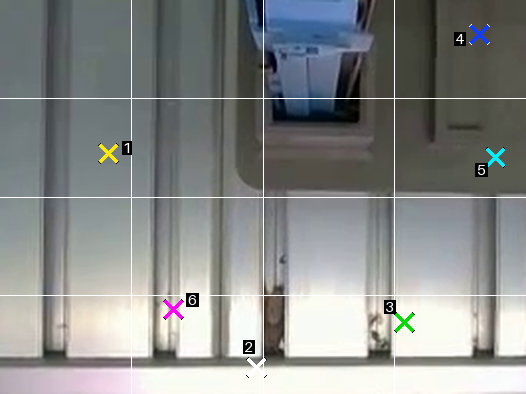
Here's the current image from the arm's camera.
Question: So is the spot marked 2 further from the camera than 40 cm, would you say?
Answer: no

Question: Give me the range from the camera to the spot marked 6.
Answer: about 29.6 cm

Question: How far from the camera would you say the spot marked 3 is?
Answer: about 29.0 cm

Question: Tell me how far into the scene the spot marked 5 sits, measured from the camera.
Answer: about 28.2 cm

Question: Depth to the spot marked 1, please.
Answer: about 29.9 cm

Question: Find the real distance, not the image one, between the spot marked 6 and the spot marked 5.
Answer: about 13.2 cm

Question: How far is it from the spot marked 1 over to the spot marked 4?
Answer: about 14.3 cm

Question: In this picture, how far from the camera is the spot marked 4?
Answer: about 27.9 cm

